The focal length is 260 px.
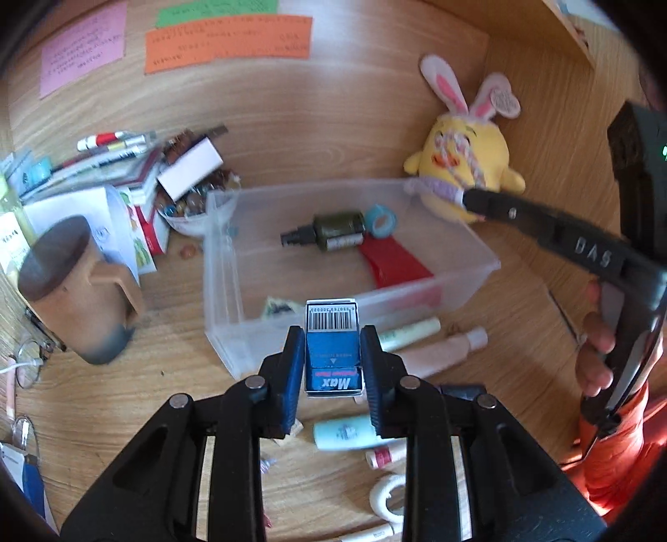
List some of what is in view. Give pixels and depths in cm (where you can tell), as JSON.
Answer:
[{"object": "red card", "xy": [392, 261], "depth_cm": 28.1}, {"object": "blue tape roll", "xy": [382, 219], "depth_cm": 31.6}, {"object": "clear plastic bin", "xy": [480, 271]}, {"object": "white tape ring", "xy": [386, 496]}, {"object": "brown mug", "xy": [79, 292]}, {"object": "dark green bottle", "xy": [334, 229], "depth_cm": 27.8}]

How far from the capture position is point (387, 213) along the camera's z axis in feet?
1.039

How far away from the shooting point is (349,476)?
0.472 feet

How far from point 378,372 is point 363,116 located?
0.372m

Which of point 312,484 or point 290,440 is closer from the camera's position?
point 312,484

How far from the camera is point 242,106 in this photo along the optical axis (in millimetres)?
268

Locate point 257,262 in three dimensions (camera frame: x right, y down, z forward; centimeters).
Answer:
(-8.5, -0.9, 27.8)

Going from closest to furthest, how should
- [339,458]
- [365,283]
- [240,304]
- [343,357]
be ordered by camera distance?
[343,357] < [339,458] < [240,304] < [365,283]

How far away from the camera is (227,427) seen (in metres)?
0.057

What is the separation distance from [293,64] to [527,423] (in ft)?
1.623

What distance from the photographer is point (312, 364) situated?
117mm

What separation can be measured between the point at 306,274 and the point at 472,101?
42.9cm

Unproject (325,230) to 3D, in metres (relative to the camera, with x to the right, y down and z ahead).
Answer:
(-0.008, -0.043, 0.275)

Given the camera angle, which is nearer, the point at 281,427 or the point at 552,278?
the point at 281,427

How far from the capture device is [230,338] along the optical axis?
14.2 centimetres

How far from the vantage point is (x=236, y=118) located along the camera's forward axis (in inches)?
10.86

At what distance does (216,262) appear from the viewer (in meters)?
0.189

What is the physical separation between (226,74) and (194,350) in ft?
1.035
